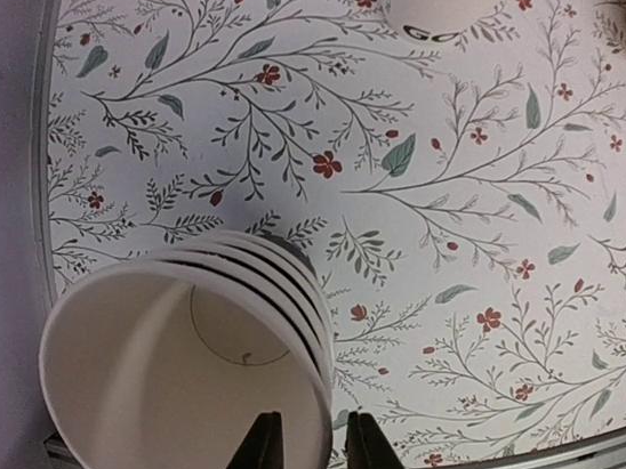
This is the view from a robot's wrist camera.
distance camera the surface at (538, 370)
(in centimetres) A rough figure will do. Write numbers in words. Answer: twenty-six centimetres
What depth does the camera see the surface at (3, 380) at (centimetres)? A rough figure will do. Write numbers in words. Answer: twenty-six centimetres
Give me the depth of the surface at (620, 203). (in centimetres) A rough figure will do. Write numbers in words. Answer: twenty-five centimetres
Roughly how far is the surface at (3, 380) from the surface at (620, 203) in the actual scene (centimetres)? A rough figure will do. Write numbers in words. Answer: fifty-six centimetres
